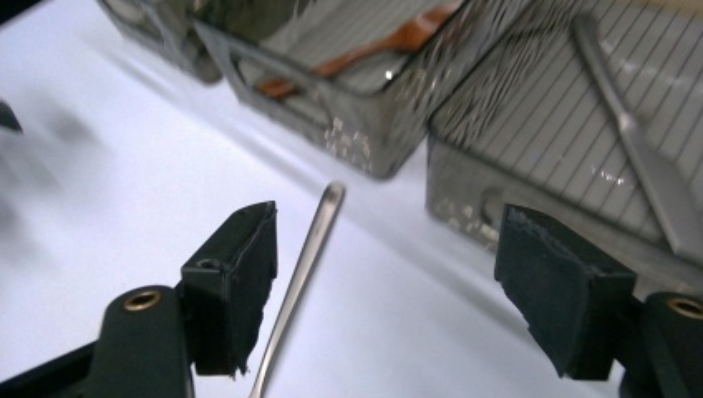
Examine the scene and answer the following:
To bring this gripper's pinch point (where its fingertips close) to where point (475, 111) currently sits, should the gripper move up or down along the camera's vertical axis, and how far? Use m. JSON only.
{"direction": "up", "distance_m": 0.057}

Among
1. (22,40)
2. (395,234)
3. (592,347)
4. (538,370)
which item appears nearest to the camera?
(592,347)

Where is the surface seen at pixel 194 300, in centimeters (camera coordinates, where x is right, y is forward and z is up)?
(-2.9, 6.6, -1.9)

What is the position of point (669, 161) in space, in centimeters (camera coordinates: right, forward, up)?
(18.0, 20.2, 2.2)

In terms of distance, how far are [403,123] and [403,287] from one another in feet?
0.298

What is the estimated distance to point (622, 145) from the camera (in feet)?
0.701

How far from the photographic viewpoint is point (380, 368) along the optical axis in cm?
17.8

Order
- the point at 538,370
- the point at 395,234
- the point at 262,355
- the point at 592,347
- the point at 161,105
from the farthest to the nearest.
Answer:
the point at 161,105 → the point at 395,234 → the point at 262,355 → the point at 538,370 → the point at 592,347

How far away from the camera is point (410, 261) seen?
0.202 m

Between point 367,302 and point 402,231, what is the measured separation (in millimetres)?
46

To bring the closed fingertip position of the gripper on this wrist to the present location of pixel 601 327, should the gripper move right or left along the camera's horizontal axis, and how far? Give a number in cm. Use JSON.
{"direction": "right", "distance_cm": 3.8}

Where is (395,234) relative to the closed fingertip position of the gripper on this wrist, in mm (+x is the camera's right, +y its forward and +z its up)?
(17, 98, -12)

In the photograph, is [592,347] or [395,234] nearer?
[592,347]

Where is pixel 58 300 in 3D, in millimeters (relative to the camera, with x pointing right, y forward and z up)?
(-186, 227, -64)

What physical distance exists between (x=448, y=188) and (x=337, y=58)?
0.156 m

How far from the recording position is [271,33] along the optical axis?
30.1 centimetres

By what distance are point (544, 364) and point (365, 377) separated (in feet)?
0.279

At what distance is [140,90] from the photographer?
0.316m

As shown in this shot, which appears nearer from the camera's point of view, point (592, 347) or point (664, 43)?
point (592, 347)

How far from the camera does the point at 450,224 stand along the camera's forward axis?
203 millimetres

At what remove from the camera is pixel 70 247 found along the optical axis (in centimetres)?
24.6

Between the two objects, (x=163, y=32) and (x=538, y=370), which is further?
(x=163, y=32)

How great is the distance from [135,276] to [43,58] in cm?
29.5

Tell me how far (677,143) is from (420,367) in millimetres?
198

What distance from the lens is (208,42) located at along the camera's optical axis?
0.754 feet

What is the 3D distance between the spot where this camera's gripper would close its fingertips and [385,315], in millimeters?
94

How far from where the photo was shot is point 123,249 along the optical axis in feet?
0.780
